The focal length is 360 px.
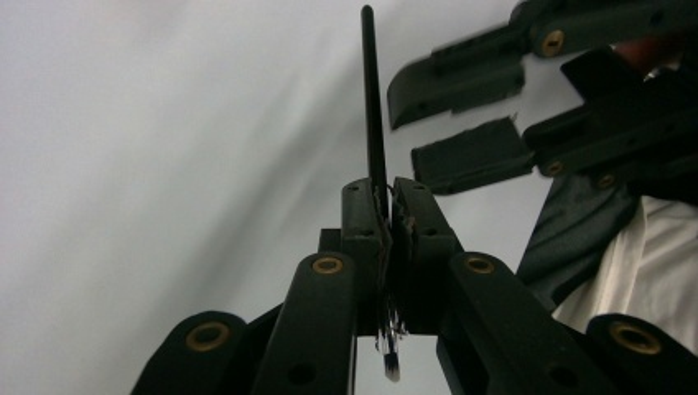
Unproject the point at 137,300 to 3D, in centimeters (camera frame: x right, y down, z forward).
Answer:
(-12.5, 6.1, 21.0)

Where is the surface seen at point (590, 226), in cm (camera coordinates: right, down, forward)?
(21.3, 2.5, 31.3)

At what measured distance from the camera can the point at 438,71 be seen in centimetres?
10.7

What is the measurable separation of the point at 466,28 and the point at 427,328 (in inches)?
10.47

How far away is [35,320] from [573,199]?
39.7cm

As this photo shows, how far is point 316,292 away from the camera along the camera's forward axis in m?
0.064

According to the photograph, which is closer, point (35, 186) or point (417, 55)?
point (35, 186)

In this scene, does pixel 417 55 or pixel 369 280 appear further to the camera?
pixel 417 55

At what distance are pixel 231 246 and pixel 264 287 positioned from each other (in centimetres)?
3.3

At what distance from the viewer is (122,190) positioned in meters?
0.219

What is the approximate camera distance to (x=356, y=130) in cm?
25.0

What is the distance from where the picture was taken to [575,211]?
0.314 meters

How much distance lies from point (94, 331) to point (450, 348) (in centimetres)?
21.6

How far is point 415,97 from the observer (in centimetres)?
10.6

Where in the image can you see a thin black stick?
(371, 99)

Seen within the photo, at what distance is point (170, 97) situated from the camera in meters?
0.233

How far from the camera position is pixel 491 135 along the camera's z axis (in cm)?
13.8
